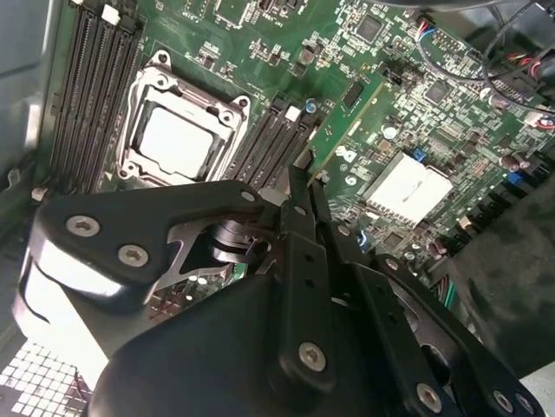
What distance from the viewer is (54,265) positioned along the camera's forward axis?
0.070m

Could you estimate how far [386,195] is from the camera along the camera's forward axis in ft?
0.794

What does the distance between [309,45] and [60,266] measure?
0.599 ft

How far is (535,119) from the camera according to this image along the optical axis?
0.694 feet

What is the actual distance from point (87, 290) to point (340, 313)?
2.45 inches

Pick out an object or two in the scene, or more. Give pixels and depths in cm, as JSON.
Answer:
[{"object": "strip", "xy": [347, 122], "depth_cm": 16.0}, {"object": "ribbed silver heatsink", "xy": [408, 187], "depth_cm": 23.8}]

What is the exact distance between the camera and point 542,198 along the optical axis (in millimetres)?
209

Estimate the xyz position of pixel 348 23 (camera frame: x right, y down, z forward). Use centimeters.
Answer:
(4.1, -10.4, 19.6)

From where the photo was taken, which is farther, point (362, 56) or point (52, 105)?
point (52, 105)

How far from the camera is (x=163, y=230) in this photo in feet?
0.279

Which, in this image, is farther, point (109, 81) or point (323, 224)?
point (109, 81)

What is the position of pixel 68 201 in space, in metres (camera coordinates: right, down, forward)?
(-0.048, -0.001, 0.079)

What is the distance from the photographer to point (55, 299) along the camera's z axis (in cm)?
7.3

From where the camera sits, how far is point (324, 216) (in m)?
0.143

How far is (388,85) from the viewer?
213 mm

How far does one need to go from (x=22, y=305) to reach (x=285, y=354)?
0.066m

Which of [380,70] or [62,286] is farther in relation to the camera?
[380,70]
